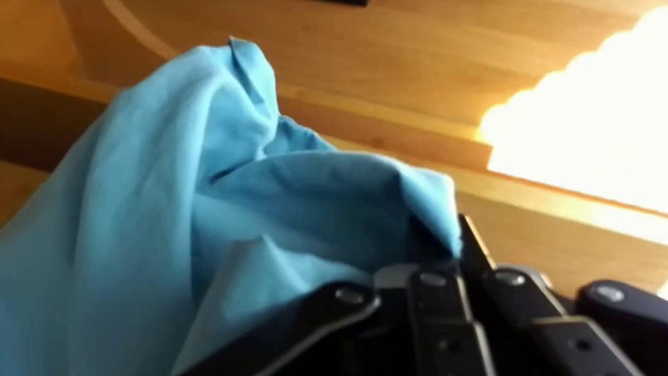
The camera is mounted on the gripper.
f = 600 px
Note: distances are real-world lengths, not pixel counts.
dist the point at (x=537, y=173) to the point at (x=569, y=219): 19.0 cm
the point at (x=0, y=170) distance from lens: 30.5 cm
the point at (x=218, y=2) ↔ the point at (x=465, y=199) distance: 28.0 cm
